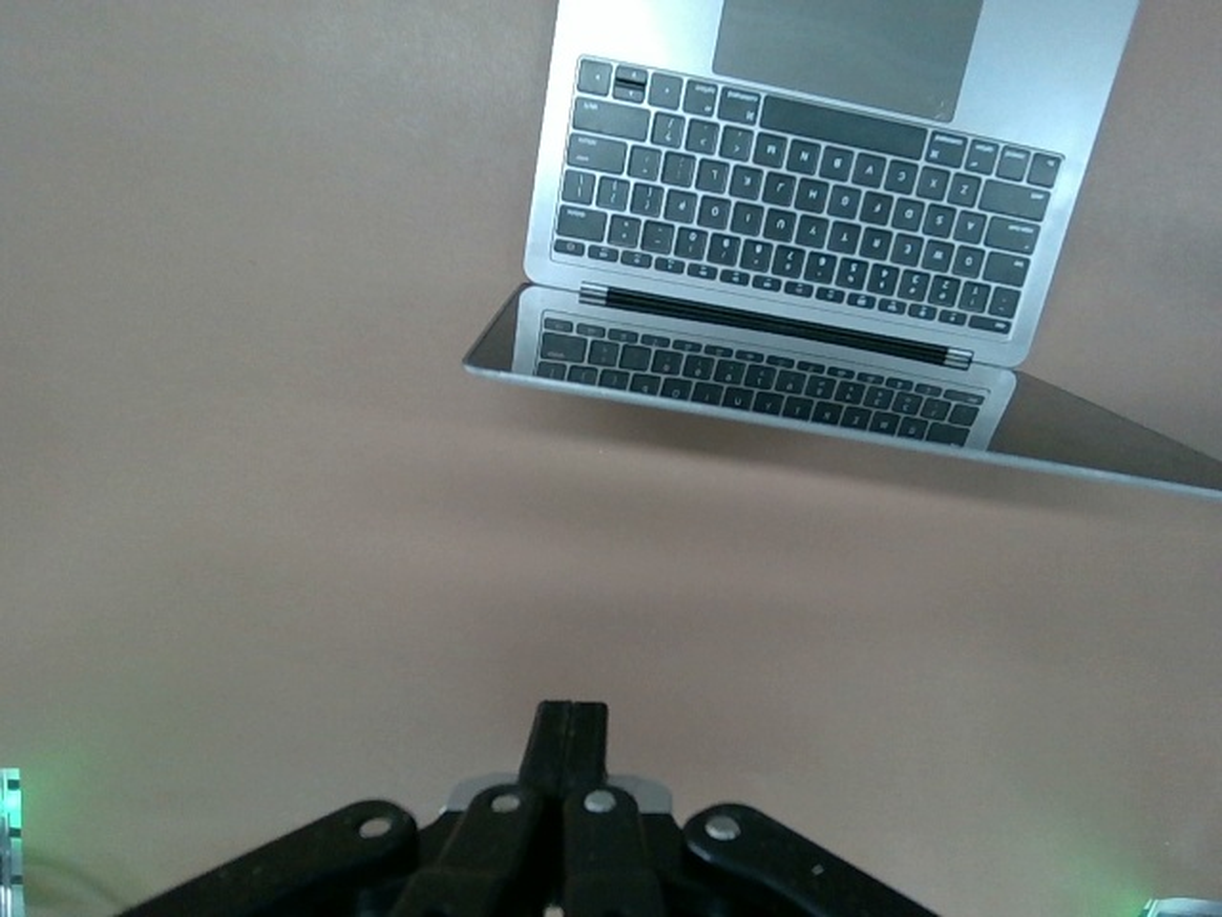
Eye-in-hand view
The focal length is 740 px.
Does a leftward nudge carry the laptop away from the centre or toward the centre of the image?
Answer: toward the centre
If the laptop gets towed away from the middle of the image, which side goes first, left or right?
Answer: right
